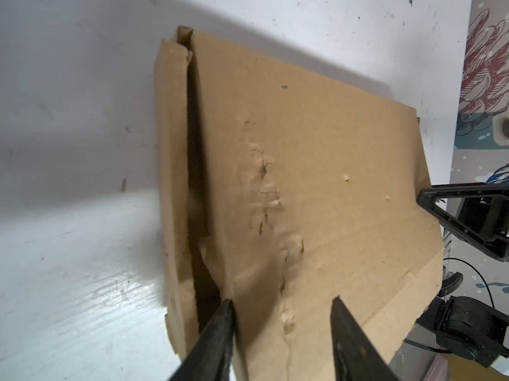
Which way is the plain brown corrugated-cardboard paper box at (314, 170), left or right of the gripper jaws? right
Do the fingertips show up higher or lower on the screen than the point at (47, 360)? higher
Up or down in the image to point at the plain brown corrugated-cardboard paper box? up
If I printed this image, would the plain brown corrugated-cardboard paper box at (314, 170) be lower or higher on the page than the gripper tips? higher
